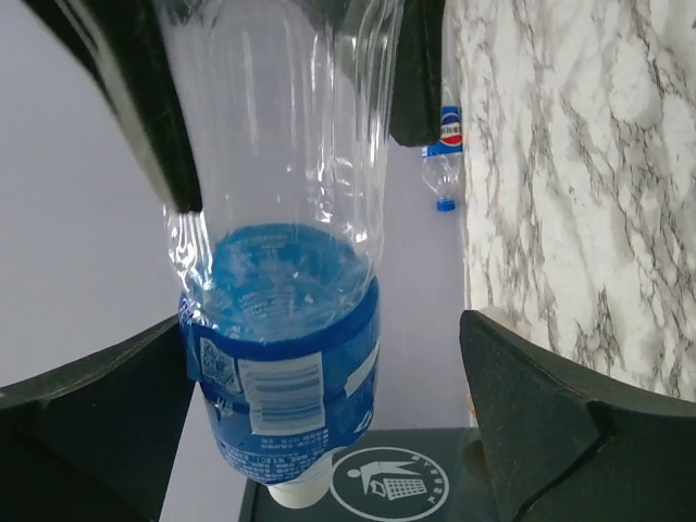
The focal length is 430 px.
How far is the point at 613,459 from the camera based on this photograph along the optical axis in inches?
2.45

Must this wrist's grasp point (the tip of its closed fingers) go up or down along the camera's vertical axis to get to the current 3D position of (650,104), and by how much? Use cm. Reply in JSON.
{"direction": "up", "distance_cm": 14.2}

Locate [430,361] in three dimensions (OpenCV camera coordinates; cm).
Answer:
(13.9, 16.8, 75.3)

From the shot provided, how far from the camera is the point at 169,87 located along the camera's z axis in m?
0.073

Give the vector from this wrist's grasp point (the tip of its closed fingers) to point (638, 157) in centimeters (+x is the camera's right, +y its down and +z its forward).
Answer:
(23.6, -10.6, 18.7)

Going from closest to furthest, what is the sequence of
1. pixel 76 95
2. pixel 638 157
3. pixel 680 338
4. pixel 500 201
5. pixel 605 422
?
pixel 605 422 < pixel 680 338 < pixel 638 157 < pixel 500 201 < pixel 76 95

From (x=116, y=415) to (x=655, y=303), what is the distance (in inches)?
14.66

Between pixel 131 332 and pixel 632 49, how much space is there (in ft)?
2.452

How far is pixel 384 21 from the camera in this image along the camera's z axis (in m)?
0.094

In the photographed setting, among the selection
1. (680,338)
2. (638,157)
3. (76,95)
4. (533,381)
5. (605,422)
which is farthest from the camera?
(76,95)

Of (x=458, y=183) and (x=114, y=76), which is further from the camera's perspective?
(x=458, y=183)

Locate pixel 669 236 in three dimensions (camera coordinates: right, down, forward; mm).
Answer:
(235, -22, 311)

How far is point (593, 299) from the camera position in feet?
1.316

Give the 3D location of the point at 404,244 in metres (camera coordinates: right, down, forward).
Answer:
(0.091, -0.039, 0.745)

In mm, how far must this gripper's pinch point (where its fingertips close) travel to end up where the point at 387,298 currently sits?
600

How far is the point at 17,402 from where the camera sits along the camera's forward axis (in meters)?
0.072

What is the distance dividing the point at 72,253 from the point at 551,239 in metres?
0.713

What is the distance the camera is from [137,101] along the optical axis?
2.83 inches

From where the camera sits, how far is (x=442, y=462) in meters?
0.502

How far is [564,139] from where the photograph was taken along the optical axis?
1.406ft

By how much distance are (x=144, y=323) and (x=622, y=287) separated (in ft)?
2.207

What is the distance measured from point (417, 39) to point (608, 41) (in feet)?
1.202

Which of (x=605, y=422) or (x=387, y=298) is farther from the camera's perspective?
(x=387, y=298)

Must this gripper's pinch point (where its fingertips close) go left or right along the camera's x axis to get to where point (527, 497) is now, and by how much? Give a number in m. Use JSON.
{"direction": "right", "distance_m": 0.046}

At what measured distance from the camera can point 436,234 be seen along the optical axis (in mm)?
750

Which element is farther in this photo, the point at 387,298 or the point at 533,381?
the point at 387,298

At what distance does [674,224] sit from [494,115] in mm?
331
